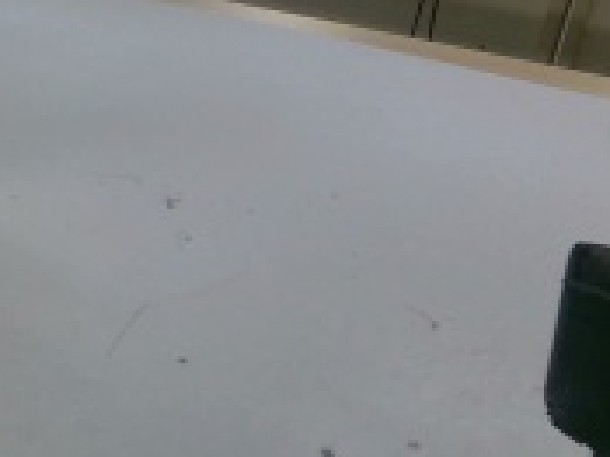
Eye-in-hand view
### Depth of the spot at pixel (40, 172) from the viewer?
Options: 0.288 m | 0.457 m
0.288 m

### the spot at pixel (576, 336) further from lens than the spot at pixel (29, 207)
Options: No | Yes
No

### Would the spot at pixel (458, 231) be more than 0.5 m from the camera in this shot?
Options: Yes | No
No

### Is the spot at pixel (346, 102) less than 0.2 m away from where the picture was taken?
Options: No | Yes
No

